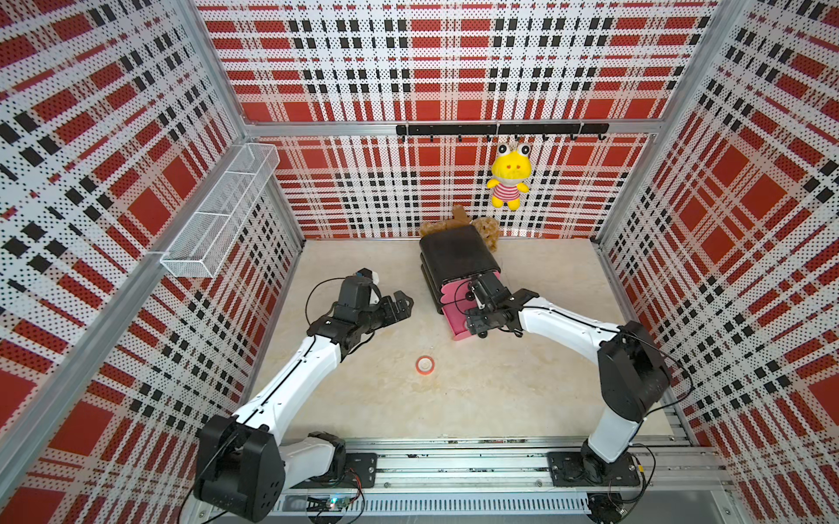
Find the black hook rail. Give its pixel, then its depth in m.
(572, 129), 0.908 m
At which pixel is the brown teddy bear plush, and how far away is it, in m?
(488, 228), 1.154 m
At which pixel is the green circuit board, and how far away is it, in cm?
(313, 504), 73.8 cm
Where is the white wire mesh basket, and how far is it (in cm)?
(199, 250), 69.7 cm
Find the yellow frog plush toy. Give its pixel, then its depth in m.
(511, 167), 0.935 m
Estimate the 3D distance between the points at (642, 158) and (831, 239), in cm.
53.3
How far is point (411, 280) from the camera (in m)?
1.120
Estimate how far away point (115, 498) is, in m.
0.560
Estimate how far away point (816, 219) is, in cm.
56.7
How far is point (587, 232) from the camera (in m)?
1.248
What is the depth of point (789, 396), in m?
0.615
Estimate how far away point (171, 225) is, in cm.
67.2
